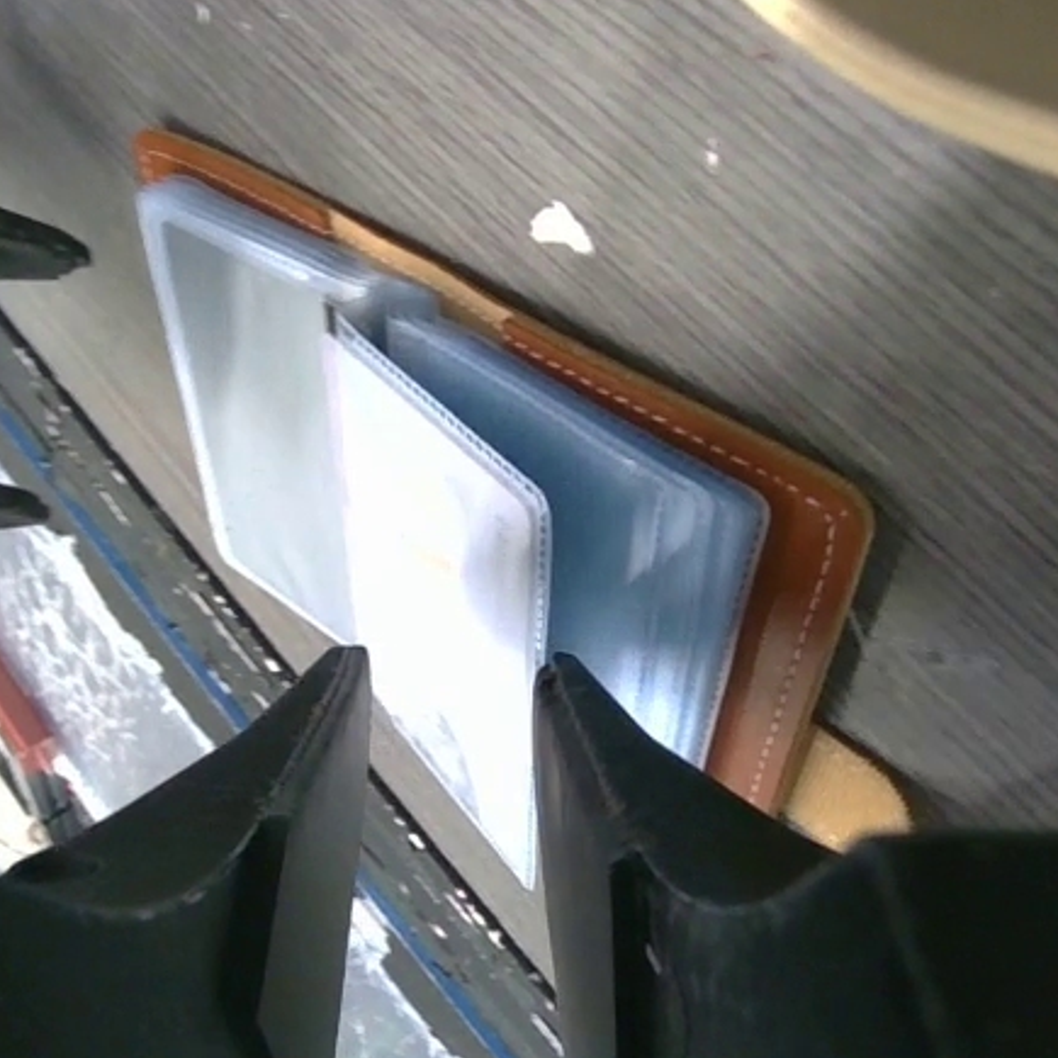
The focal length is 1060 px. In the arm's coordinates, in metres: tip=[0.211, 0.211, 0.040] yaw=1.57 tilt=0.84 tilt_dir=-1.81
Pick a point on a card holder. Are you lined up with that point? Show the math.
Card holder: at (655, 519)
Going straight down, the gripper lands at: (522, 619)
Offset right in the picture ≈ 0.017 m
Offset up in the picture ≈ 0.025 m
Picture right, in the arm's axes = (cos(yaw), sin(yaw)) = (cos(1.57), sin(1.57)) = (0.001, 1.000)
Picture up, in the arm's axes = (-sin(yaw), cos(yaw)) = (-1.000, 0.001)
Move = offset right * picture right + offset up * picture up = 0.017 * (0.001, 1.000) + 0.025 * (-1.000, 0.001) = (-0.025, 0.017) m
Goal = tip + move = (0.211, 0.211) + (-0.025, 0.017) = (0.186, 0.228) m
Distance to move = sqrt((-0.025)^2 + 0.017^2) = 0.030 m
Lined up (within 0.02 m)? 0.030 >= 0.02, so no
